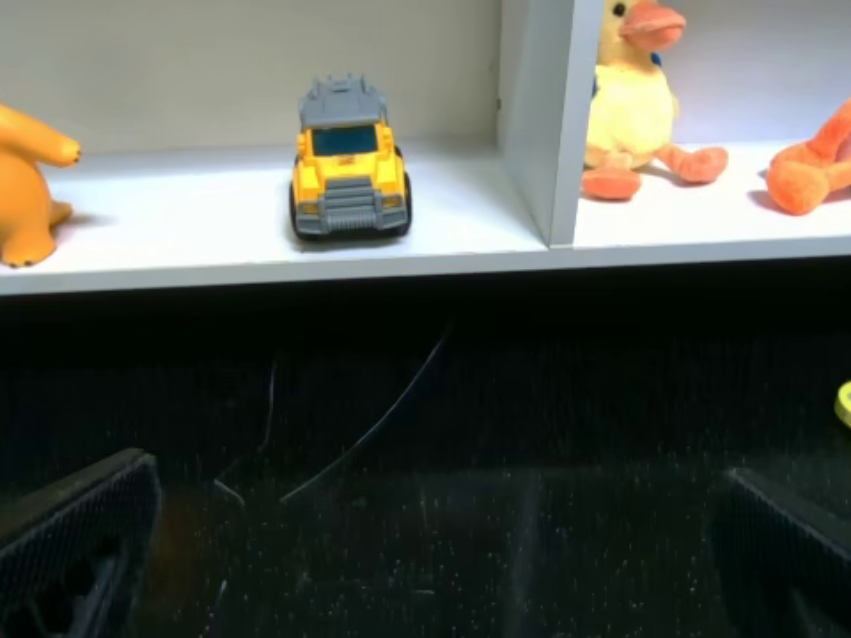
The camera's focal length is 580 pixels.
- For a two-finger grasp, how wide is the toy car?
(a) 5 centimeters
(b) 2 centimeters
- a
